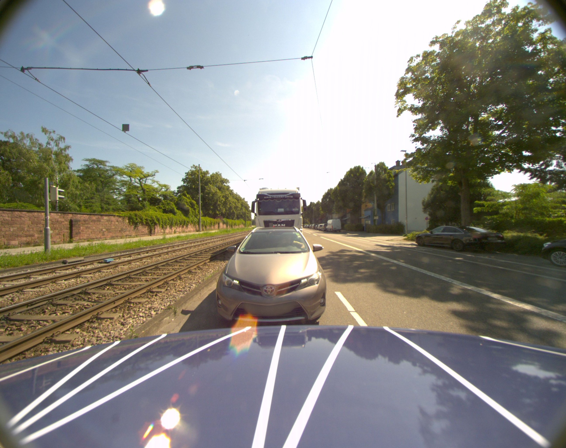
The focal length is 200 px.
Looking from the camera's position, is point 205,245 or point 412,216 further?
point 412,216

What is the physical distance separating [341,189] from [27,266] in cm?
4218

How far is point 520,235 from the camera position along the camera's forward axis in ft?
38.3

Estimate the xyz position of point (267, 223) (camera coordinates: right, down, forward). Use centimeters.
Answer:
(-86, -11, 1012)

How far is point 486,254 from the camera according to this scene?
419 inches

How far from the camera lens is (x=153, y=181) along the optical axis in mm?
38634

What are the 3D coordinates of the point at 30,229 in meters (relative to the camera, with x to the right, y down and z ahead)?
(-14.49, 0.18, 11.37)

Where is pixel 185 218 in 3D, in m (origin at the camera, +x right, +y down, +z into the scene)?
(-14.37, -1.14, 28.91)

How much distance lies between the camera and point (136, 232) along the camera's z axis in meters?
19.4

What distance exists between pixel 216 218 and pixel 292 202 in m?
40.7

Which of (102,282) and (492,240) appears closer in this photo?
(102,282)

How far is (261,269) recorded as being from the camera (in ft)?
10.5

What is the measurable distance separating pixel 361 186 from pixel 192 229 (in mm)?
31908

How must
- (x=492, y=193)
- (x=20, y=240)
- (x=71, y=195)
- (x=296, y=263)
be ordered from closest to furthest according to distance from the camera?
(x=296, y=263) < (x=20, y=240) < (x=492, y=193) < (x=71, y=195)

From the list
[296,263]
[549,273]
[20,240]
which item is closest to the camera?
[296,263]

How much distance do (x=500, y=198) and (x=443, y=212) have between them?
4.03 metres

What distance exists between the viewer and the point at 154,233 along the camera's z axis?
71.6 ft

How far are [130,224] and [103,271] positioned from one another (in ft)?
46.7

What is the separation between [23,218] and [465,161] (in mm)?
26631

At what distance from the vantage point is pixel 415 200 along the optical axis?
3090 cm

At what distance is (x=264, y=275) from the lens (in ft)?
9.59

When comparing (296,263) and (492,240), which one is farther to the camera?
(492,240)

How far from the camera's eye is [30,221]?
11.3 meters
